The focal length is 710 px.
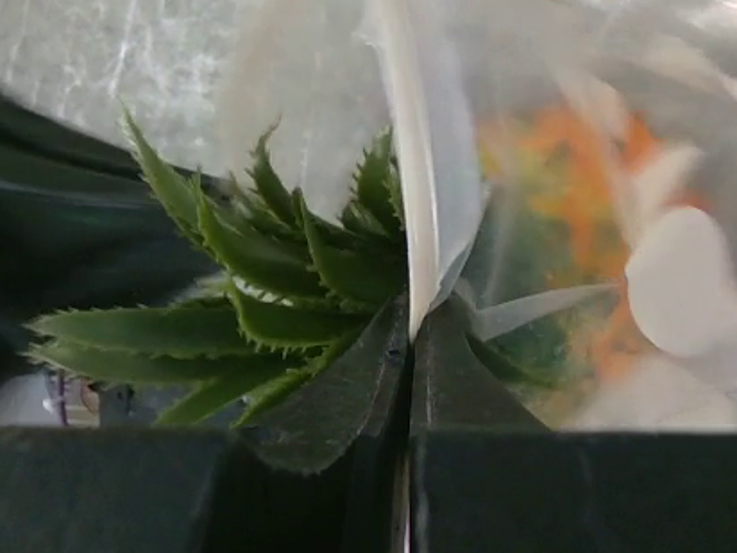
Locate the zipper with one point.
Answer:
[403,99]

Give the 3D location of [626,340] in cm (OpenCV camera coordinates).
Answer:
(8.7, 2.2, 23.0)

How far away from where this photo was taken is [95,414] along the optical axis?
2.007 ft

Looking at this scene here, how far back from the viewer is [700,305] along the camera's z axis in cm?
22.2

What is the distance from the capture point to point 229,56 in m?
0.396

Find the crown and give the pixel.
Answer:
(260, 280)

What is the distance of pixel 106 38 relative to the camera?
18.93 inches

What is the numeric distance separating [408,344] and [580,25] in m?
0.187

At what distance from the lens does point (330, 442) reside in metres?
0.075

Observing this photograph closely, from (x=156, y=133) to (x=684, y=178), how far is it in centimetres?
34.4

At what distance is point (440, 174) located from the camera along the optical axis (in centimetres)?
13.2

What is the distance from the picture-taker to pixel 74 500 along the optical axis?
0.113ft

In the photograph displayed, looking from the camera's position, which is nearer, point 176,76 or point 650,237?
point 650,237

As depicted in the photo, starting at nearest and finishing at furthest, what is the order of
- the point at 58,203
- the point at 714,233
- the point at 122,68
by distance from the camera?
the point at 58,203 < the point at 714,233 < the point at 122,68

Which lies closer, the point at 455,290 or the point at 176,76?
the point at 455,290

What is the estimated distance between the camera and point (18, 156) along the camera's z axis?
197mm

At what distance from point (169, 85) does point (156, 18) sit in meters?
0.041

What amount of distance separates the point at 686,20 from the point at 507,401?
0.635 feet

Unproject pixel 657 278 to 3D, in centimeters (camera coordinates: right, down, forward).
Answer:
(9.6, 0.1, 22.5)
